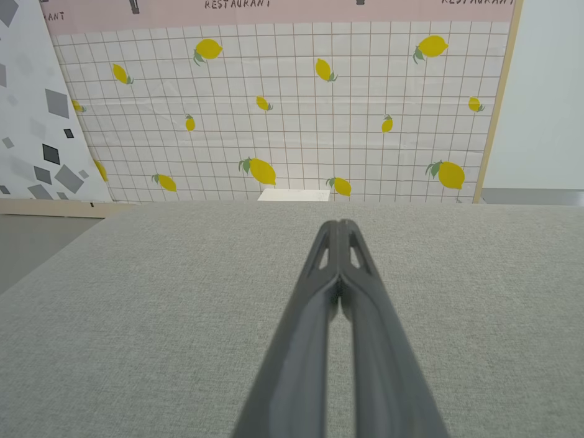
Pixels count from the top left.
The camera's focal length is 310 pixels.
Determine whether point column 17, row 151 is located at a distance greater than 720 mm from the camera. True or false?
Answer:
True
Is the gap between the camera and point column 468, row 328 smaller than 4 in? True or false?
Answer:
False
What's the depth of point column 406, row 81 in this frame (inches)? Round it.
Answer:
The depth is 30 in.
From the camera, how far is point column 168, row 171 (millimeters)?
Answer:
1063 mm from the camera.
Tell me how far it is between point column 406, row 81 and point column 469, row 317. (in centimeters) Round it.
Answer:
Estimated: 72 cm.
